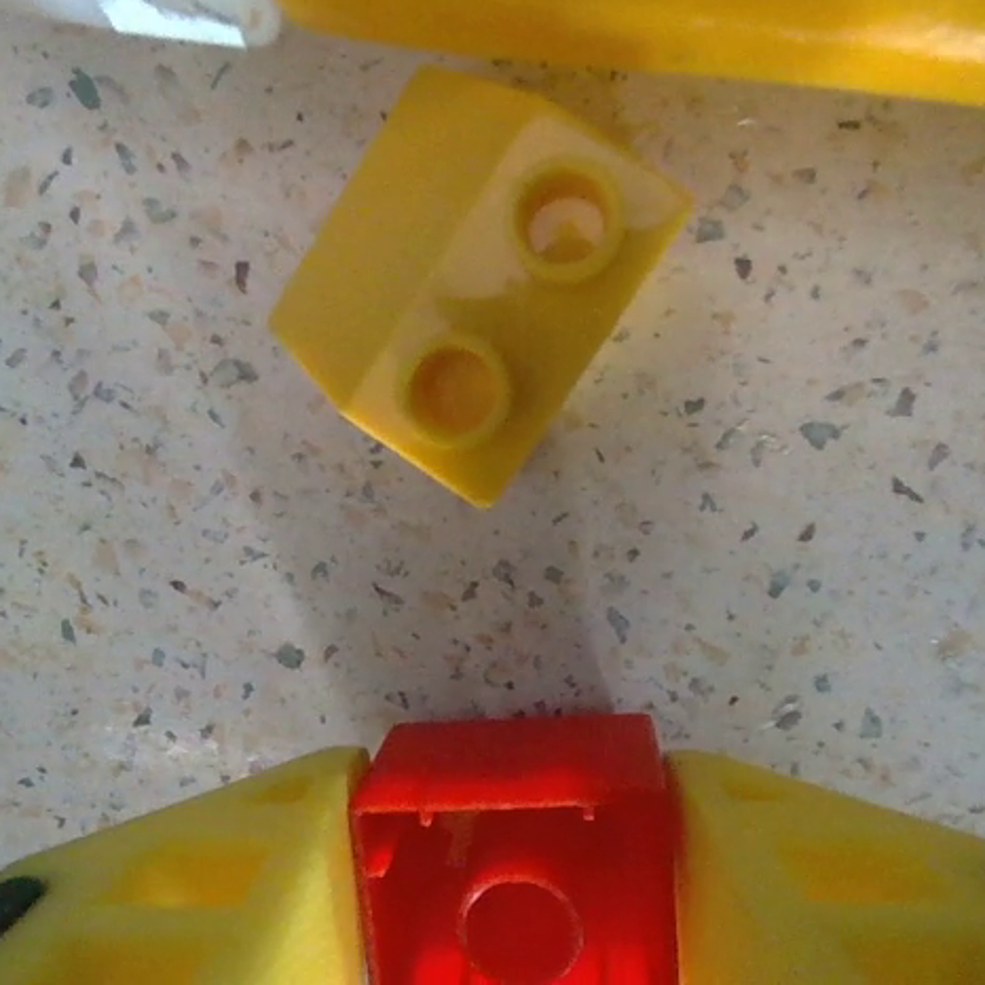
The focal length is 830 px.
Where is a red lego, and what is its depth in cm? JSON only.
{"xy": [514, 869], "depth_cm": 8.2}
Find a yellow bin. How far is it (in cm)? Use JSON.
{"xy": [734, 24], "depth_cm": 6.1}
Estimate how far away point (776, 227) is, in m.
0.09
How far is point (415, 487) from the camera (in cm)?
10.2
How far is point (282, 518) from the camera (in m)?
0.10
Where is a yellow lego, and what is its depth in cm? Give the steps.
Pixel: (480, 277)
Edge pixels: (364, 427), (573, 114)
Apparent span = sqrt((573 - 364)**2 + (427 - 114)**2) = 376 px
Actual span ~ 3.1 cm
Distance from the camera = focal length * actual span / apparent span = 830 * 3.1 / 376 = 6.8 cm
